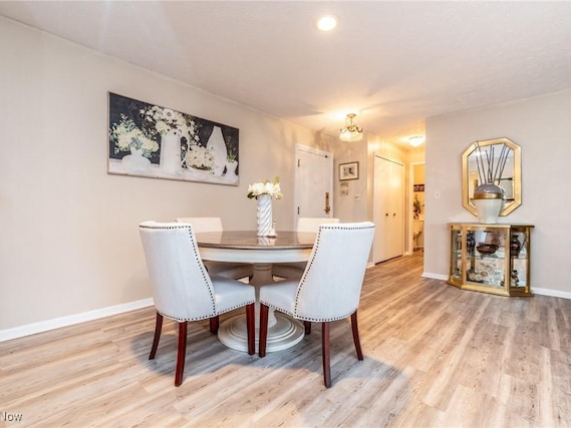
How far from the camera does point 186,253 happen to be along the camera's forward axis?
4.65 feet

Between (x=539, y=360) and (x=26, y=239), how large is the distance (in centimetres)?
360

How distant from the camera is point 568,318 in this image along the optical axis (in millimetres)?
2415

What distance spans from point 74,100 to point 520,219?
187 inches

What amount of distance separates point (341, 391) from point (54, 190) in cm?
249

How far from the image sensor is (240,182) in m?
3.51

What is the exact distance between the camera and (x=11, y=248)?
201 cm

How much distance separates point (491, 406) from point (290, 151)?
140 inches

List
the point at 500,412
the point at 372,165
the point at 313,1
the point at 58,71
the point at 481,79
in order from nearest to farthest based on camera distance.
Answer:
the point at 500,412 → the point at 313,1 → the point at 58,71 → the point at 481,79 → the point at 372,165

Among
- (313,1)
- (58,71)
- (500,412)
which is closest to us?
(500,412)

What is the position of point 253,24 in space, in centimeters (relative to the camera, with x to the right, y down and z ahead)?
(-23, -137, 199)

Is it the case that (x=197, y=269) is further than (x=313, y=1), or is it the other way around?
(x=313, y=1)

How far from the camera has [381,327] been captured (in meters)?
2.23

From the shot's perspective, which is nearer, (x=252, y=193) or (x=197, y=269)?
(x=197, y=269)

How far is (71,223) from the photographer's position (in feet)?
7.42

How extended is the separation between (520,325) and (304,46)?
9.48ft

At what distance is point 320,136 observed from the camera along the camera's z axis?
473 cm

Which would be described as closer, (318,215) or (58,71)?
(58,71)

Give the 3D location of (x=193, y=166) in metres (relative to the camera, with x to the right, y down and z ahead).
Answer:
(-1.00, -0.51, 3.01)

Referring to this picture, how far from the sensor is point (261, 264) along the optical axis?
2.03 m

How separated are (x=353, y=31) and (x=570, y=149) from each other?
9.36 feet

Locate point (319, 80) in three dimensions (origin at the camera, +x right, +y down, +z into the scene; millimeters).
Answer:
(349, -1367, 2829)

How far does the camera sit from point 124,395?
4.57 feet
